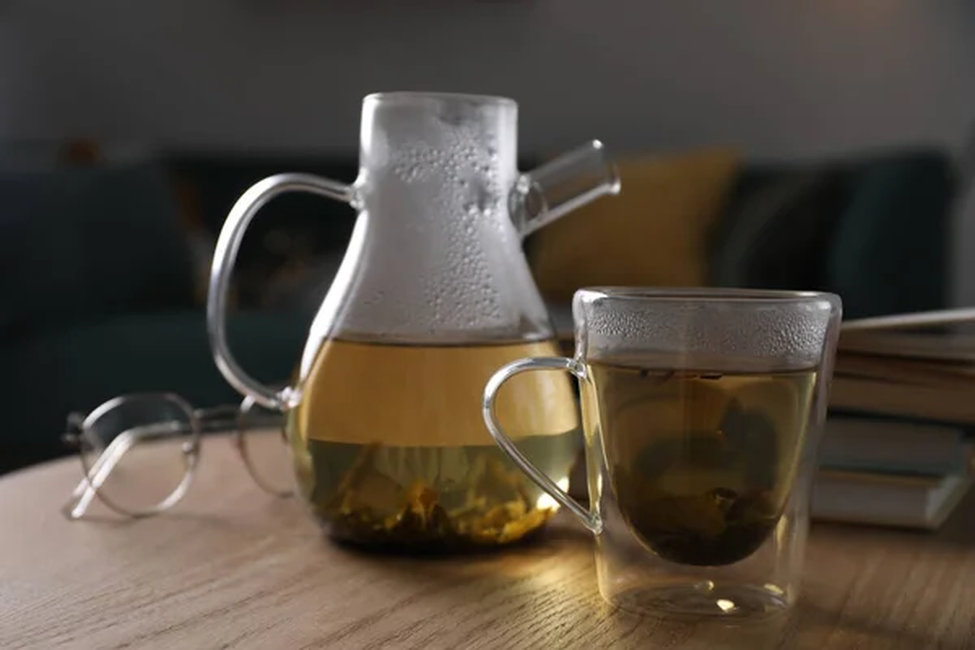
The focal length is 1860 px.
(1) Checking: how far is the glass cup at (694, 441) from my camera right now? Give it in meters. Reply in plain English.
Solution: From the viewpoint of this photo, the glass cup at (694, 441) is 0.609 m away.
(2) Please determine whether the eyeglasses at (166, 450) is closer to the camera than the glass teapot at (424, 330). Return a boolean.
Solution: False
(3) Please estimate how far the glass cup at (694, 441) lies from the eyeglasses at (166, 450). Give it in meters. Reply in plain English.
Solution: As the crow flies, the glass cup at (694, 441) to the eyeglasses at (166, 450) is 0.348 m.
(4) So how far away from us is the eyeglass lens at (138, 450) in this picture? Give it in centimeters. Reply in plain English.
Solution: The eyeglass lens at (138, 450) appears at a camera distance of 87.3 cm.
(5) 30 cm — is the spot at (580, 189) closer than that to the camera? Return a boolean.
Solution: False
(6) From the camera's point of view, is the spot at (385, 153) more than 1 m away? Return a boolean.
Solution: False
